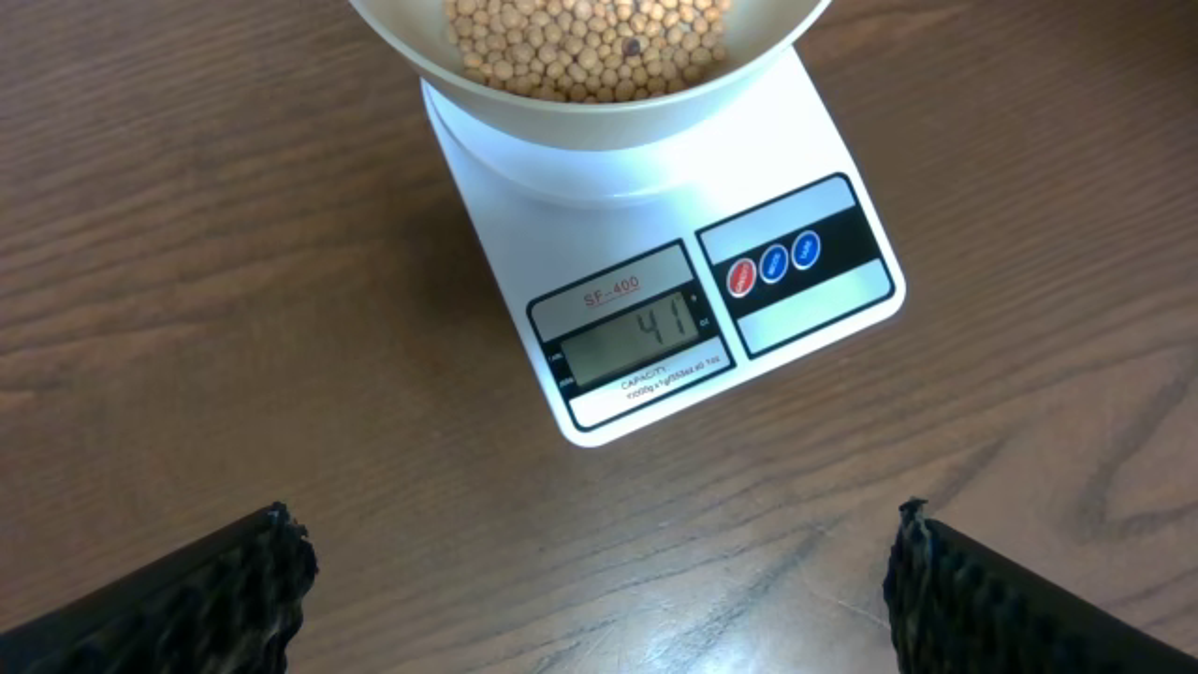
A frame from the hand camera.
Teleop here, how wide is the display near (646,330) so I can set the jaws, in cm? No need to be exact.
Something like 2 centimetres.
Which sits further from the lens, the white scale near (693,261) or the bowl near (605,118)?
The white scale lies farther out.
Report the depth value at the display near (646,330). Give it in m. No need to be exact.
The camera is 0.24 metres from the display near (646,330).
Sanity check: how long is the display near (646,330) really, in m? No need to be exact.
around 0.05 metres
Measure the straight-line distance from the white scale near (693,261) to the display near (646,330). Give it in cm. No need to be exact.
Roughly 3 centimetres.
